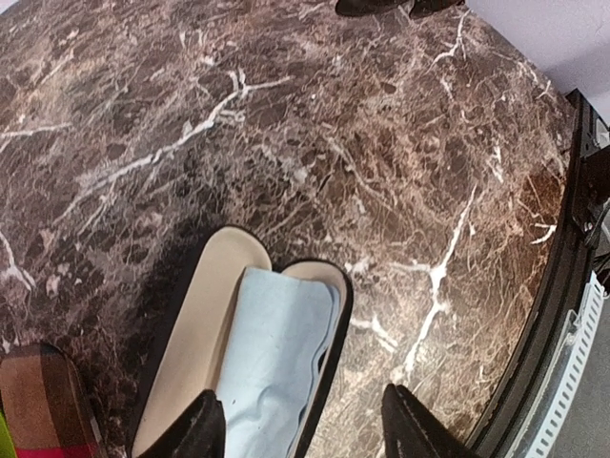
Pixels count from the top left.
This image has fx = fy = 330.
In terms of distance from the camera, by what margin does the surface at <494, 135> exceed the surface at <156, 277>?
3.7 inches
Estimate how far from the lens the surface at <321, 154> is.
9.9 inches
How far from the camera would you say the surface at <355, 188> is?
9.8 inches
